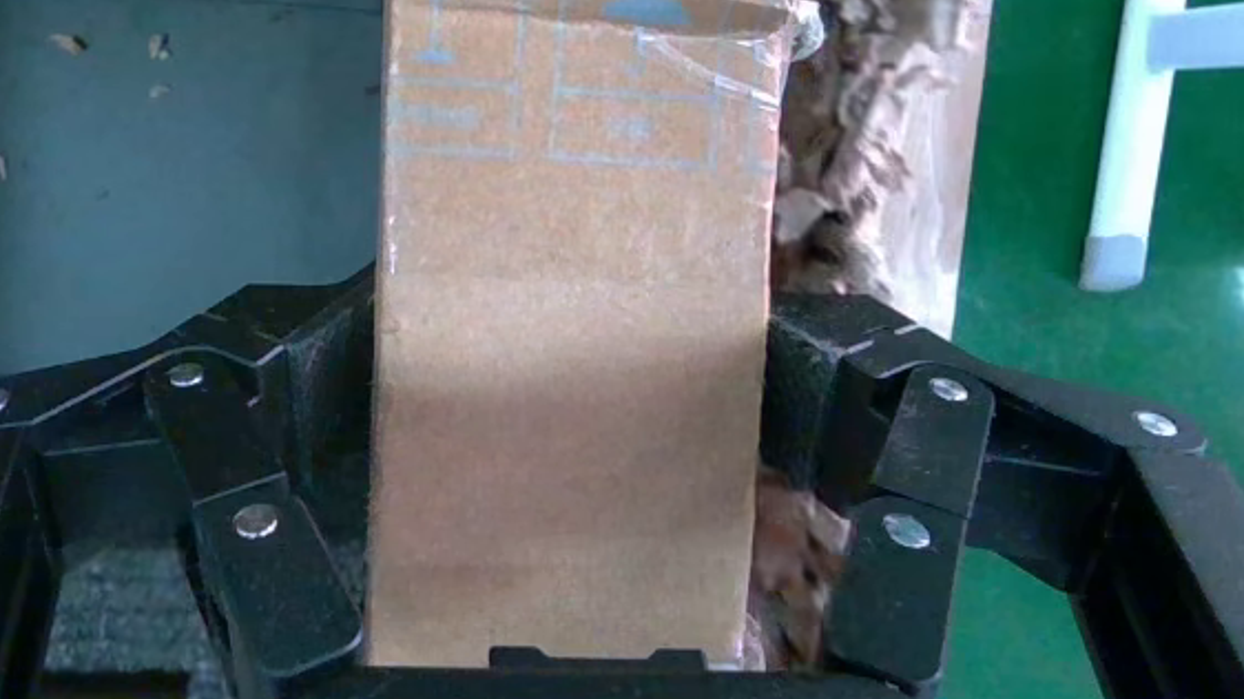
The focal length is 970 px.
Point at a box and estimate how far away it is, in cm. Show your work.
Position in the image: (581, 29)
Edge pixels: (384, 177), (768, 202)
Apparent span = √((768 - 384)² + (202 - 177)²) = 385 px
Physical span ≈ 5.0 cm
Depth = focal length · physical span / apparent span = 970 · 5.0 / 385 = 12.6 cm
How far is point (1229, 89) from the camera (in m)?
0.39
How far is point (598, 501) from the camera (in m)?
0.13
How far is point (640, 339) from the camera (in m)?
0.13
